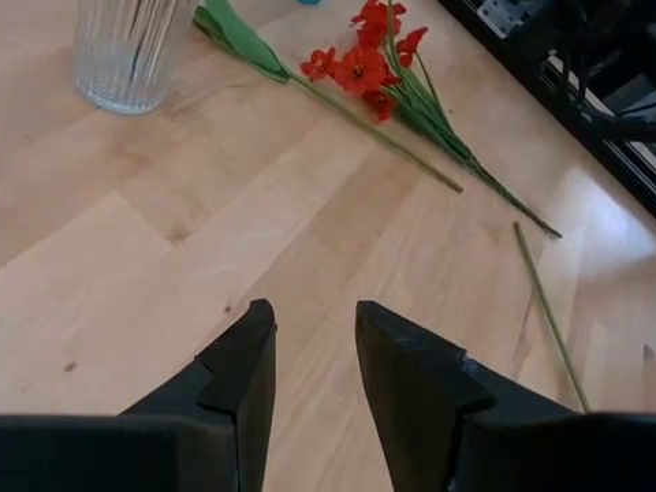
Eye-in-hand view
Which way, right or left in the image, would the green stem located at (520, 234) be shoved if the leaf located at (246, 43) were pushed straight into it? right
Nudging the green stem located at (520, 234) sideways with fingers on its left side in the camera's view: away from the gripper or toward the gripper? away from the gripper
